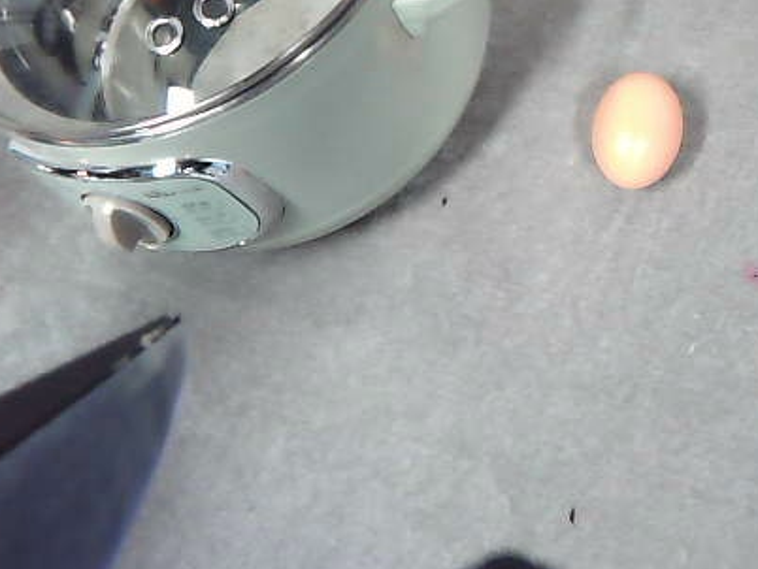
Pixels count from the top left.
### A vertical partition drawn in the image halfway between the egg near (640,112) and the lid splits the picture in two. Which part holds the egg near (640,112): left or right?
right

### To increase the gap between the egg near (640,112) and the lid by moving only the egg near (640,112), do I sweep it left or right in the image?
right

